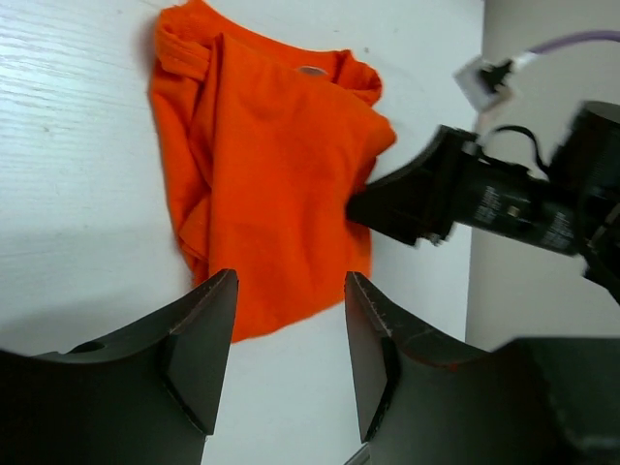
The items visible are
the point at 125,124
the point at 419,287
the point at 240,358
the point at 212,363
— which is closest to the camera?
the point at 212,363

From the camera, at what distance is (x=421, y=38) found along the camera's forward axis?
1.632ft

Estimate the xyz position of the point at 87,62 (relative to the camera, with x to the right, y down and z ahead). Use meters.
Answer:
(-0.119, -0.096, 0.208)

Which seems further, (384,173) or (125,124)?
(384,173)

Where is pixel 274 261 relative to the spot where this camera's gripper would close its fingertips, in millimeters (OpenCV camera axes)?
(-16, 2, 143)

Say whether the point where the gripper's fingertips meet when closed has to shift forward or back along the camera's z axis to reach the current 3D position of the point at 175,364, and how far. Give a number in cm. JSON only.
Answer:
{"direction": "back", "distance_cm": 6.7}

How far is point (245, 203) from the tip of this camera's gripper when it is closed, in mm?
130

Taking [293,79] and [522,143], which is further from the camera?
[522,143]

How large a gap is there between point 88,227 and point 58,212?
17 millimetres

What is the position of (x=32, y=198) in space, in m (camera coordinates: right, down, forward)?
(-0.139, -0.020, 0.194)

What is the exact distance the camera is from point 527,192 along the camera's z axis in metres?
0.315

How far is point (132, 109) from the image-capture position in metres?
0.228

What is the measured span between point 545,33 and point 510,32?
5.7 cm

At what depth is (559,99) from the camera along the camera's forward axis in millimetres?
643

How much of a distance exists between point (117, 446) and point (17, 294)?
0.174 metres

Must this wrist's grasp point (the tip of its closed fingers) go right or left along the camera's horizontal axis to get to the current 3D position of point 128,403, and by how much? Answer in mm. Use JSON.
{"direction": "left", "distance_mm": 23}

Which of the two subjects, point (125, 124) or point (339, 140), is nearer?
point (125, 124)

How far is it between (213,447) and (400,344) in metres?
0.282

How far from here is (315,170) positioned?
0.308 m

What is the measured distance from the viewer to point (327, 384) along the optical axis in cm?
41.2

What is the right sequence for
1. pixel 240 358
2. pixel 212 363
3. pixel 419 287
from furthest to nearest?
pixel 419 287
pixel 240 358
pixel 212 363

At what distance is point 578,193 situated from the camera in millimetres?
291

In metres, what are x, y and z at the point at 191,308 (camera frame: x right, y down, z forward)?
(-0.030, 0.019, 0.102)

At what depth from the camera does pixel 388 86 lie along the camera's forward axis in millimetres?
446

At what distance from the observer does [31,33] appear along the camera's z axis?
7.39 inches

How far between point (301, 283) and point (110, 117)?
17.9 cm

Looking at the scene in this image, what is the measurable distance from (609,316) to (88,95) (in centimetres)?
76.0
